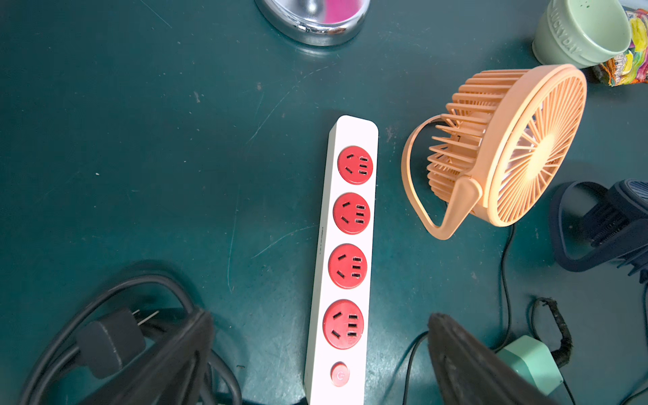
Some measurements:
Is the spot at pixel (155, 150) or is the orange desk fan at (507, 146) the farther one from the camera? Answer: The spot at pixel (155, 150).
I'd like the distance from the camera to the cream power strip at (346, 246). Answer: Roughly 7.9 in.
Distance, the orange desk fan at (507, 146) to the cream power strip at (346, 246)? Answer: Roughly 5.5 in.
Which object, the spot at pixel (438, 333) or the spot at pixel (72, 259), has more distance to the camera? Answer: The spot at pixel (72, 259).
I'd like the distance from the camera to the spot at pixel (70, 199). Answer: Roughly 7.4 in.
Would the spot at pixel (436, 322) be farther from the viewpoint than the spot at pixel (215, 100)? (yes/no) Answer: No.
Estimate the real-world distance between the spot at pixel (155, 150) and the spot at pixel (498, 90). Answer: Roughly 11.7 in.
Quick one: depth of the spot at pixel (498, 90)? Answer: Roughly 7.1 in.
